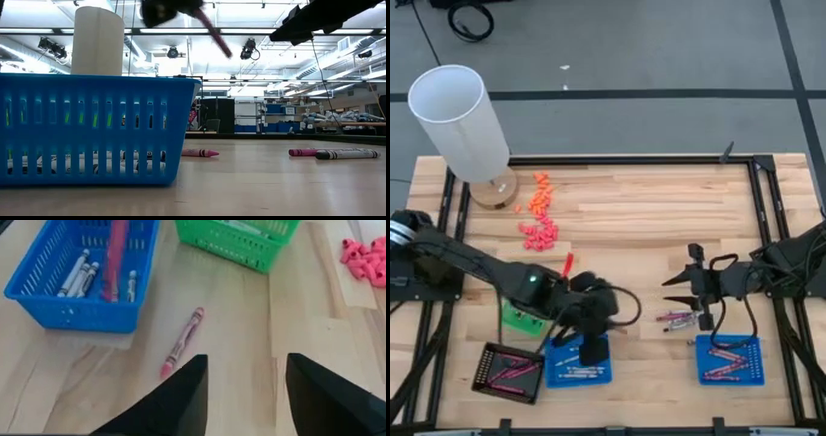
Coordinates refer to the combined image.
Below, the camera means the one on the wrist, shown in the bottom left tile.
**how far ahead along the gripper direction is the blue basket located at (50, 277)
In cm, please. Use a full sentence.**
Projected onto the approach axis, the distance from the fingertips to the blue basket located at (50, 277) comes to 22.9 centimetres.

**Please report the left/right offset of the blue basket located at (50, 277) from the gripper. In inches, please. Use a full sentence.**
To line the gripper up with the blue basket located at (50, 277), it needs to move 7.3 inches to the left.

